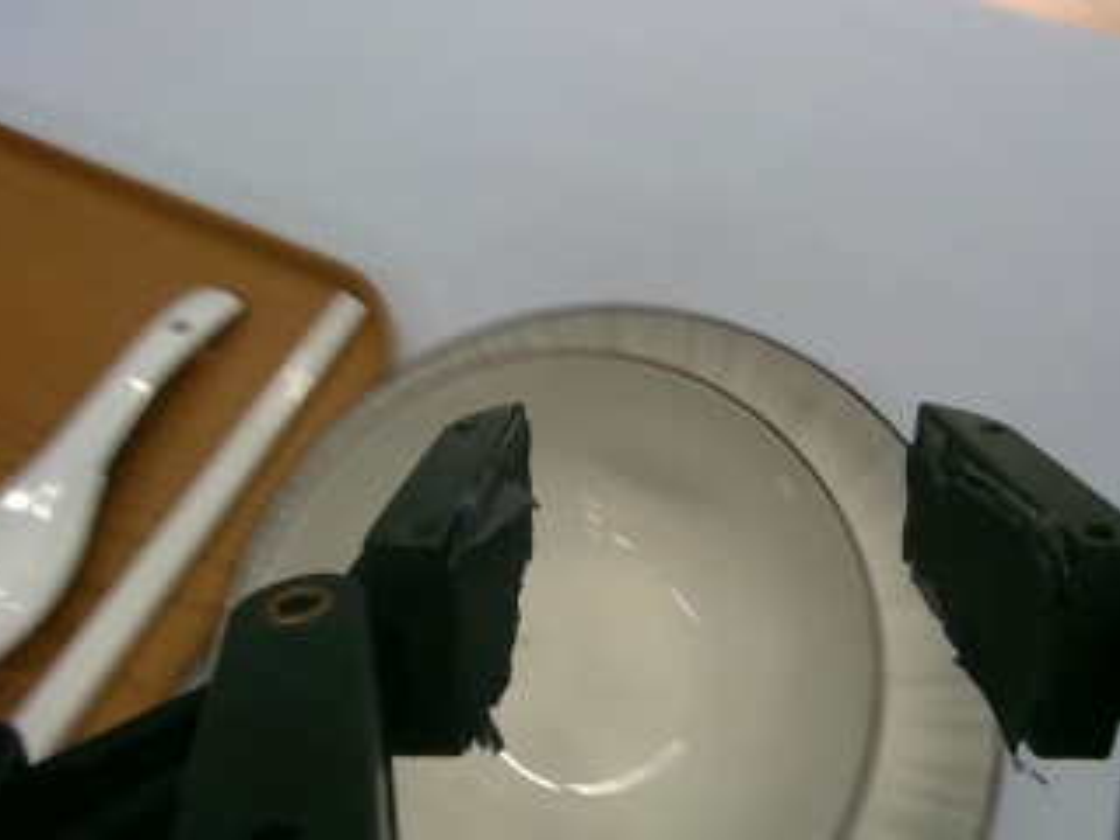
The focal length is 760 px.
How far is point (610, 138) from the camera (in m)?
0.29
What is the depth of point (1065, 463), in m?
0.23
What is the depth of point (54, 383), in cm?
23.8
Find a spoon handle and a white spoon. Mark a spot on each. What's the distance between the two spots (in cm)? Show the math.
Spoon handle: pixel (78, 453), depth ≈ 21.2 cm
White spoon: pixel (1, 554), depth ≈ 20.0 cm
Gap in the image plane ≈ 2.9 cm
Depth gap = 21.2 − 20.0 = 1.2 cm
Distance = √(gap in the image plane² + depth gap²) = √(2.9² + 1.2²) = 3.1 cm
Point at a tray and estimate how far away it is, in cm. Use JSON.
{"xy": [61, 250], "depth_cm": 26.1}
